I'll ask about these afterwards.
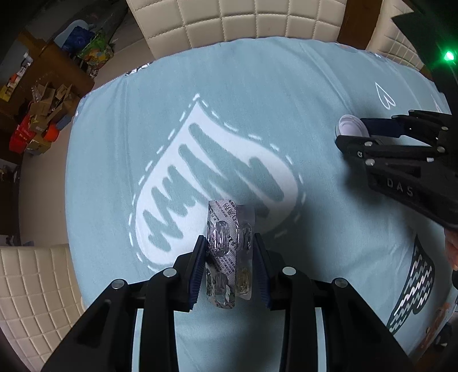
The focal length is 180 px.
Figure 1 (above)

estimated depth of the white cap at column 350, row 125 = 132 mm.
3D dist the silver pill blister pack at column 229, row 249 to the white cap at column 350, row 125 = 157 mm.
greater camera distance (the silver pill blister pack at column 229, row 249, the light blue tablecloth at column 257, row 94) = The light blue tablecloth.
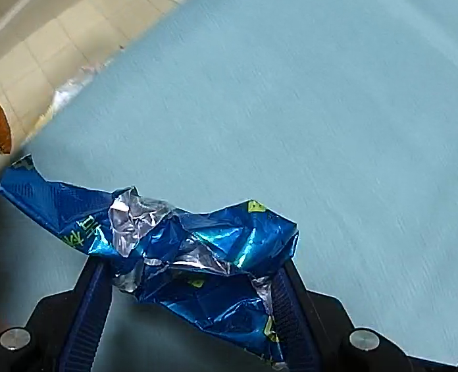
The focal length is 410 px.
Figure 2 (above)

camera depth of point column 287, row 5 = 189 mm.
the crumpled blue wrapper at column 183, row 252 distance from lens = 101 mm.
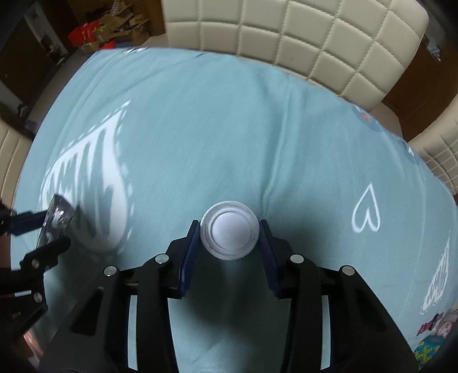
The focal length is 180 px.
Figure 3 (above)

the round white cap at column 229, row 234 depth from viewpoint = 126 mm.
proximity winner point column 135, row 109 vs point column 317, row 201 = Point column 317, row 201.
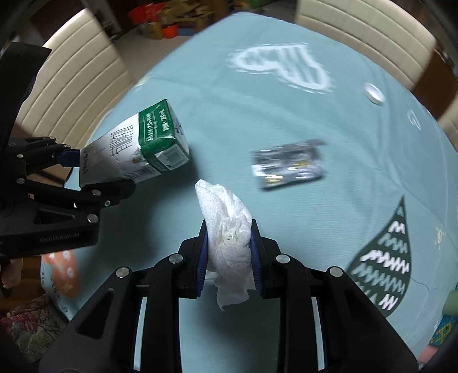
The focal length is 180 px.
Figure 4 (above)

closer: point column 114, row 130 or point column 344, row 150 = Point column 114, row 130.
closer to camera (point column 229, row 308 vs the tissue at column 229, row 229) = The tissue at column 229, row 229.
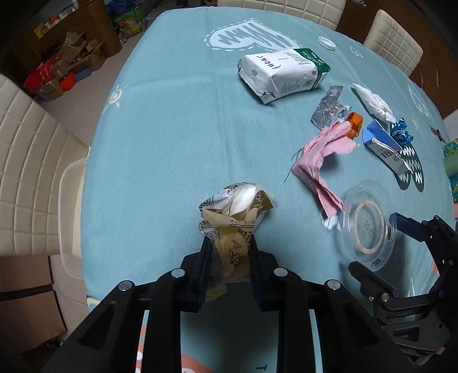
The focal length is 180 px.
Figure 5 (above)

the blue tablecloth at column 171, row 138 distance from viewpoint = 159 mm.
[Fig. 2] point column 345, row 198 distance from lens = 166 mm.
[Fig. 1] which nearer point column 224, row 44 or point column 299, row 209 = Point column 299, row 209.
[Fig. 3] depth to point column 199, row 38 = 232 mm.
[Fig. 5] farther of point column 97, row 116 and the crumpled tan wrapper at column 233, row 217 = Point column 97, row 116.
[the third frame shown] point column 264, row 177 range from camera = 150 mm.
